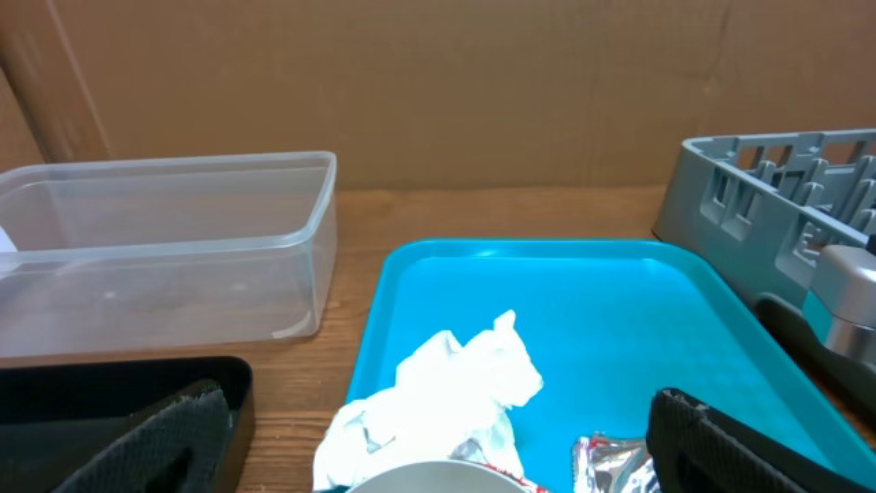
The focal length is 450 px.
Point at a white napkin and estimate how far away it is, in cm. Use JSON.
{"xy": [435, 418], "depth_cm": 24.0}
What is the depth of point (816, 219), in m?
0.309
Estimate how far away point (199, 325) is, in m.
0.347
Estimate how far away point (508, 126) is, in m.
0.587
